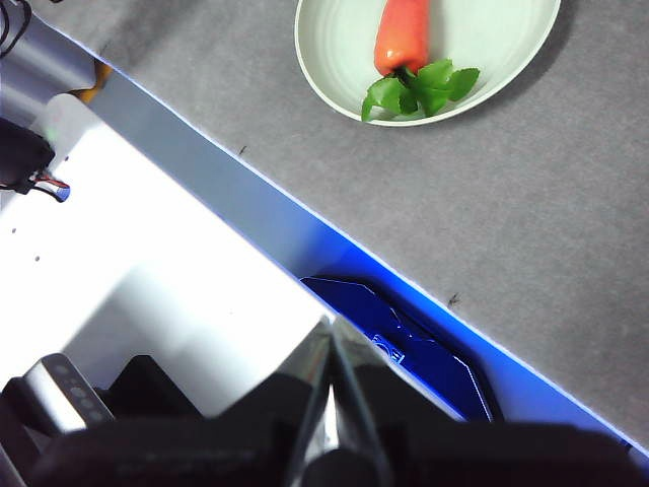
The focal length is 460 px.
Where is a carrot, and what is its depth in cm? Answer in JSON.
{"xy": [402, 38], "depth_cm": 32.3}
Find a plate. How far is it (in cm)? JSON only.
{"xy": [494, 36], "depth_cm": 33.7}
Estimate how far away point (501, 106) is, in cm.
33.3
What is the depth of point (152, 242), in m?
0.414
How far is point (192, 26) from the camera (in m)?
0.450
